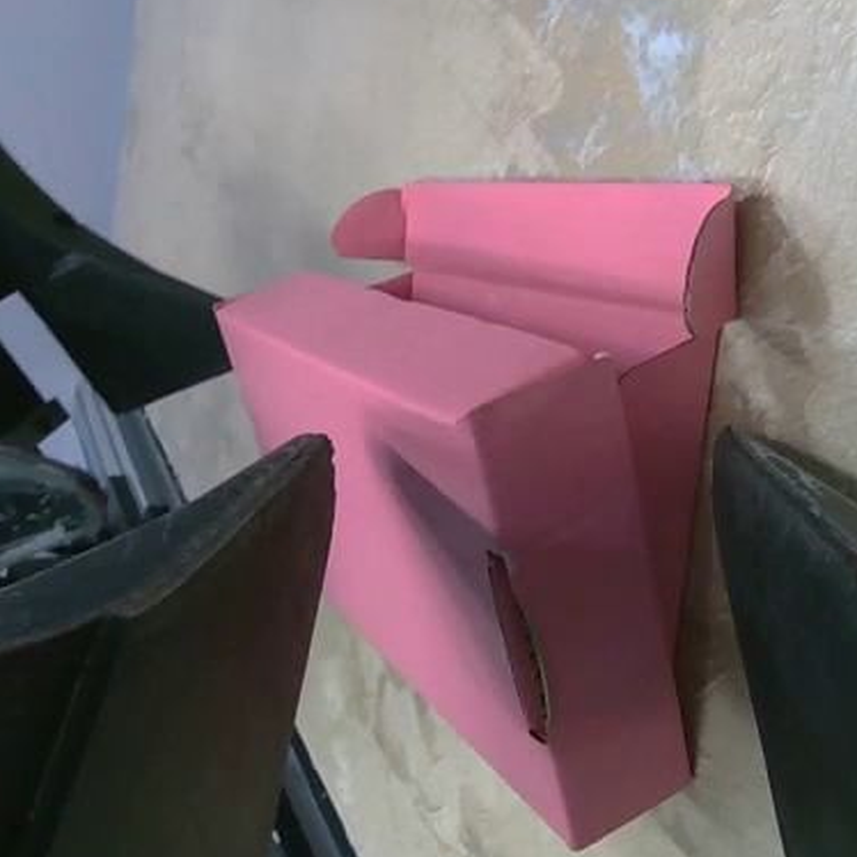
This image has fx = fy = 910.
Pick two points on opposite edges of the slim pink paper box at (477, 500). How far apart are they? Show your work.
True size ≈ 12.3 cm
Edges: (477, 184), (477, 750)
Size in the image = 750 − 184 = 566 px
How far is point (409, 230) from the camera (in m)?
0.242
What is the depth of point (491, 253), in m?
0.206
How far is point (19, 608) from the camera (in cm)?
7.7
